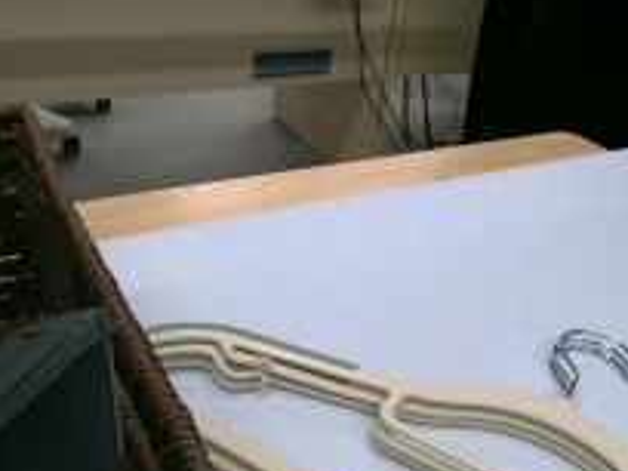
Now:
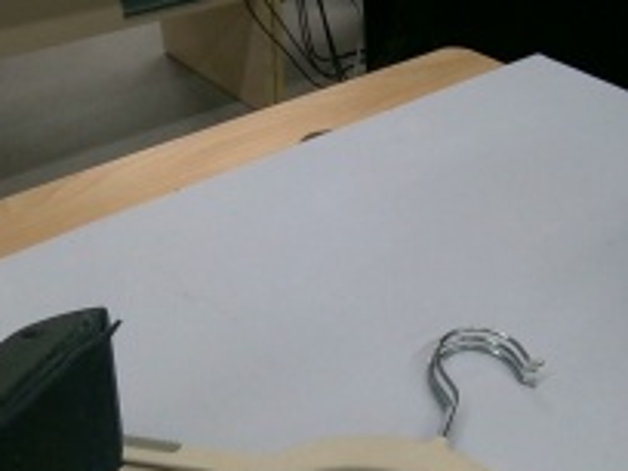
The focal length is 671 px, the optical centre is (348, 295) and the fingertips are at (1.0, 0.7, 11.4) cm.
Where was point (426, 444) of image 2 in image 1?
[555, 401]
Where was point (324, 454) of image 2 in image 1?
[473, 393]
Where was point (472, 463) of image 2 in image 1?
[592, 421]
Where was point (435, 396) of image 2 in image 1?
[556, 378]
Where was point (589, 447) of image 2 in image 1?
out of view
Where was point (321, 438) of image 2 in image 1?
[468, 384]
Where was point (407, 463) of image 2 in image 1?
[540, 411]
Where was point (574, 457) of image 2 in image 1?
out of view
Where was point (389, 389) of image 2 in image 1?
[518, 365]
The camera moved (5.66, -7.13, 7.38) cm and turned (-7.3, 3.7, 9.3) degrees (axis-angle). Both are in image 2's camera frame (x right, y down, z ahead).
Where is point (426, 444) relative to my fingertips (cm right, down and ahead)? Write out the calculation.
Match in image 1: (555, 401)
Lens distortion: small
Without the rotation = (555, 401) rotated by (7.3, -3.7, -9.3) degrees = (514, 284)
Parallax in y = 284 - 444 = -160 px
Pixels from centre = 284 - 295 = -11 px
Depth = (focal length * move down - pixels from centre * move ahead) / parallax = (671 * (-7.13) - (-11) * 7.38) / (-160) = (-4784.23 - (-81.18)) / (-160) = -4703.05 / (-160) = 29.4 cm
Right of the camera = (x - centre x) * depth / focal length = (426 - 348) * 29.4 / 671 = 3.4 cm
Down from the camera = (y - centre y) * depth / focal length = (444 - 295) * 29.4 / 671 = 6.5 cm
Offset = (right, down, depth) - fingertips = (3.4, 6.5, 29.4) - (1.0, 0.7, 11.4) = (2.4, 5.8, 18.0) cm
Would closing now pinch that exact spot? no
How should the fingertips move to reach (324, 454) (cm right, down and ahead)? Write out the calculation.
Match in image 1: (473, 393)
Lens distortion: small
Without the rotation = (473, 393) rotated by (7.3, -3.7, -9.3) degrees = (435, 289)
Parallax in y = 289 - 454 = -165 px
Pixels from centre = 289 - 295 = -6 px
Depth = (focal length * move down - pixels from centre * move ahead) / parallax = (671 * (-7.13) - (-6) * 7.38) / (-165) = (-4784.23 - (-44.28)) / (-165) = -4739.95 / (-165) = 28.7 cm
Right of the camera = (x - centre x) * depth / focal length = (324 - 348) * 28.7 / 671 = -1.0 cm
Down from the camera = (y - centre y) * depth / focal length = (454 - 295) * 28.7 / 671 = 6.8 cm
Offset = (right, down, depth) - fingertips = (-1.0, 6.8, 28.7) - (1.0, 0.7, 11.4) = (-2.0, 6.1, 17.3) cm
Would closing now pinch that exact spot? no
